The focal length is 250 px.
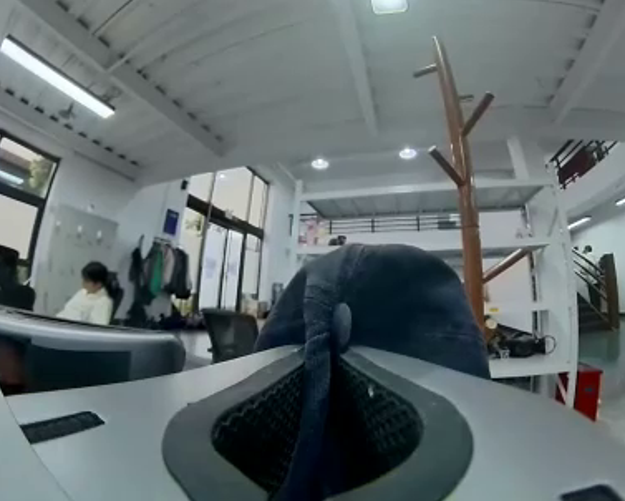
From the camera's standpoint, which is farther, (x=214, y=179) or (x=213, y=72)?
(x=214, y=179)

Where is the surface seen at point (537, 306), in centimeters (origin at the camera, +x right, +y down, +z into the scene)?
(152.0, 41.4, 132.5)

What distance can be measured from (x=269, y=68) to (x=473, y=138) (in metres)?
1.922

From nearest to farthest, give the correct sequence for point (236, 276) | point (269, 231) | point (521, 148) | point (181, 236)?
point (521, 148)
point (181, 236)
point (236, 276)
point (269, 231)

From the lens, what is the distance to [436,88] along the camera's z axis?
5.693 feet

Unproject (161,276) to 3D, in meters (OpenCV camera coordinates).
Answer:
(-2.373, 0.436, 3.629)

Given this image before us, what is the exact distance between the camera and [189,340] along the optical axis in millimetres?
3499

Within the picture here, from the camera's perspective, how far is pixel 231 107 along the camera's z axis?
7.057ft

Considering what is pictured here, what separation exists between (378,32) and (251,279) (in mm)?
5841

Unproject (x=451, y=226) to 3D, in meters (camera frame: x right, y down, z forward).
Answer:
(3.670, -0.590, 5.999)

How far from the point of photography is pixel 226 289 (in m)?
5.536

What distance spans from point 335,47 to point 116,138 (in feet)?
9.605

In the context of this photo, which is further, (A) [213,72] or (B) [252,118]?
(B) [252,118]

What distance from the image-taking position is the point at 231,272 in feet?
18.548

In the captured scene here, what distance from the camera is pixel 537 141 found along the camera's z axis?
5.449ft

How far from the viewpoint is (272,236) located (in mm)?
6713

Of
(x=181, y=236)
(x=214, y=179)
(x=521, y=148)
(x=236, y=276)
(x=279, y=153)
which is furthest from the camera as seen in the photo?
(x=236, y=276)

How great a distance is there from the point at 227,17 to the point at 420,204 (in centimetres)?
195.8

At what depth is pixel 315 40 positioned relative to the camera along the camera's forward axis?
4.605 ft

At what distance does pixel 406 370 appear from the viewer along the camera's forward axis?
0.268ft

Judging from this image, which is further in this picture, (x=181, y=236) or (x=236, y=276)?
(x=236, y=276)

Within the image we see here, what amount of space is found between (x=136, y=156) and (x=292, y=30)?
298.0 centimetres

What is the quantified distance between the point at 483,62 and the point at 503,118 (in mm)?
687
